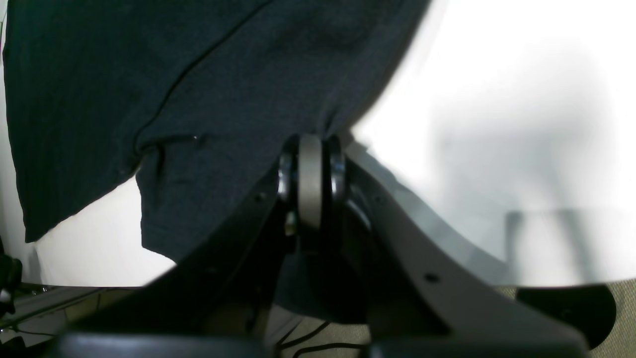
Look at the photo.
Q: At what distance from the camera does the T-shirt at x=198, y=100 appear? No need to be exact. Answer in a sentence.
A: Seen from the camera, the T-shirt at x=198, y=100 lies at a depth of 16 cm.
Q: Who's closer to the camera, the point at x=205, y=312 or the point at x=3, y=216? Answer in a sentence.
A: Comparing the point at x=205, y=312 with the point at x=3, y=216, the nearer to the camera is the point at x=205, y=312.
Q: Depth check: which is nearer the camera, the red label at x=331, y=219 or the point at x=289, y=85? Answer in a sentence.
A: There isn't a red label in this view.
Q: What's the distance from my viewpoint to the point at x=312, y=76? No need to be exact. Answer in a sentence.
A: Looking through the camera, the point at x=312, y=76 is about 13 cm away.
